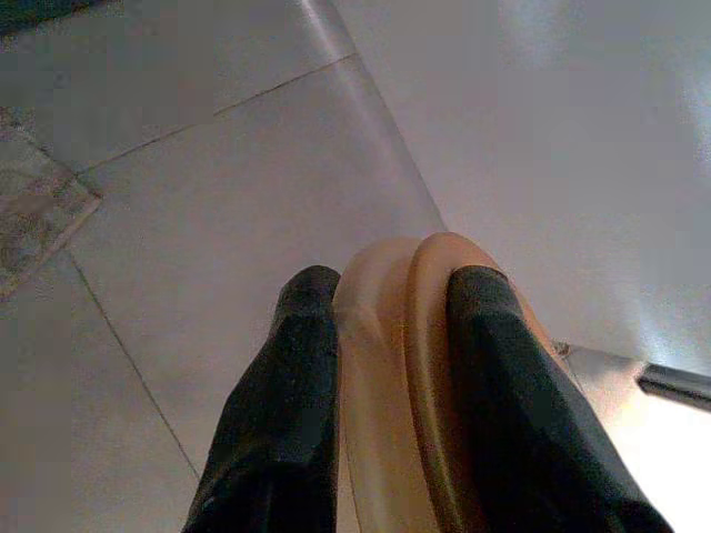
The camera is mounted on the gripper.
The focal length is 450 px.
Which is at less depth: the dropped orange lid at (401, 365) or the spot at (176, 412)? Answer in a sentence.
Of the dropped orange lid at (401, 365) and the spot at (176, 412), the one in front from the camera's view is the dropped orange lid at (401, 365).
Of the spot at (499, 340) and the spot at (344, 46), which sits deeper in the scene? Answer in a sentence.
Of the spot at (499, 340) and the spot at (344, 46), the one sitting further away is the spot at (344, 46).
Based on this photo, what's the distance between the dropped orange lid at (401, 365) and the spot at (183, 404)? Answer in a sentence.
The spot at (183, 404) lies at a distance from the dropped orange lid at (401, 365) of about 66.7 cm.
